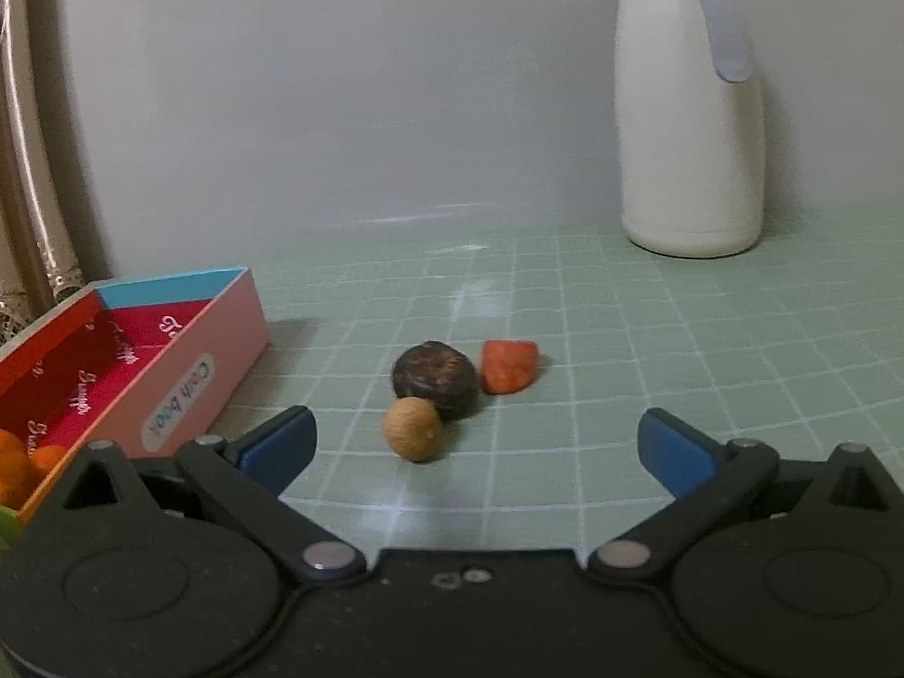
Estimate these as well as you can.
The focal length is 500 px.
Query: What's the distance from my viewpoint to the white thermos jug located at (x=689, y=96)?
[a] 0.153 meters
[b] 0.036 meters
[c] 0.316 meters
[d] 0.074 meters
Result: [c] 0.316 meters
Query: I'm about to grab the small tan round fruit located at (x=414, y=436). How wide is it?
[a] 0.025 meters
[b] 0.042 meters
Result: [a] 0.025 meters
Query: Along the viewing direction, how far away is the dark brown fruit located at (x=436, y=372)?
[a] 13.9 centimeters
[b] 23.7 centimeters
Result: [b] 23.7 centimeters
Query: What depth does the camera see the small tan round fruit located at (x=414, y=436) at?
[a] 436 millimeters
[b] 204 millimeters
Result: [b] 204 millimeters
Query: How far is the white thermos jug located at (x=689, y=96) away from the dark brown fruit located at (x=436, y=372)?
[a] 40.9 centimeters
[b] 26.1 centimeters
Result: [b] 26.1 centimeters
